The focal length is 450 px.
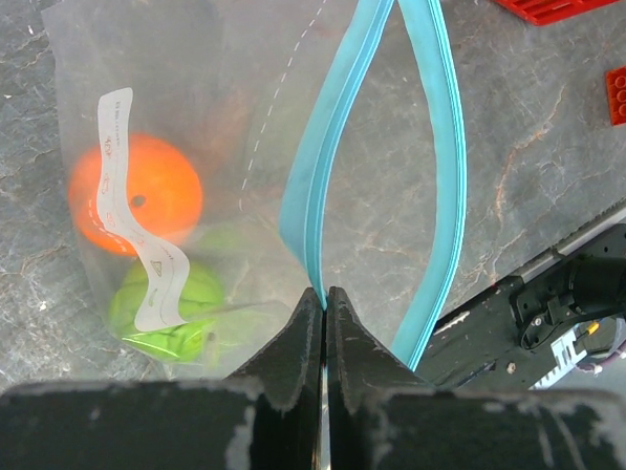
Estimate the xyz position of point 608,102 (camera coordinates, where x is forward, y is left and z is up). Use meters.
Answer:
(0.522, -0.351, 0.158)

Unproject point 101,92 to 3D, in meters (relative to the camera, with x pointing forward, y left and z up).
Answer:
(0.318, 0.146, 0.098)

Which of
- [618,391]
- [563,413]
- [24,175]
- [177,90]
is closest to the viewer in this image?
[563,413]

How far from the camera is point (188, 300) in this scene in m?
0.322

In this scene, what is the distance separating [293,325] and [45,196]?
0.261m

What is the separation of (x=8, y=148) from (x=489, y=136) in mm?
404

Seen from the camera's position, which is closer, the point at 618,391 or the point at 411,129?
the point at 411,129

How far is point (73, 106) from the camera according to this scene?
310 mm

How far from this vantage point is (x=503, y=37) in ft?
1.500

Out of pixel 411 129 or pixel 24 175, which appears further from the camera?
pixel 411 129

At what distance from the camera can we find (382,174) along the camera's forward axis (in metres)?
0.401

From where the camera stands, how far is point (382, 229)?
400mm

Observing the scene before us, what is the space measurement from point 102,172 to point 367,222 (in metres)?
0.210

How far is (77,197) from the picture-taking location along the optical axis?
309 millimetres

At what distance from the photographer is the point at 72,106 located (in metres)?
0.310

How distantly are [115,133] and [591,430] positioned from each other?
1.114 ft

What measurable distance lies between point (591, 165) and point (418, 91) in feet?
0.816

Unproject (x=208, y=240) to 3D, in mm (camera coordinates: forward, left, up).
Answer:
(340, 77, -4)

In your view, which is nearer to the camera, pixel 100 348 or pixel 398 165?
pixel 100 348

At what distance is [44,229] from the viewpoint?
0.992 feet

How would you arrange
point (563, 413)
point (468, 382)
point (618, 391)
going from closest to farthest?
1. point (563, 413)
2. point (468, 382)
3. point (618, 391)

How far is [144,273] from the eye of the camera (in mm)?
319
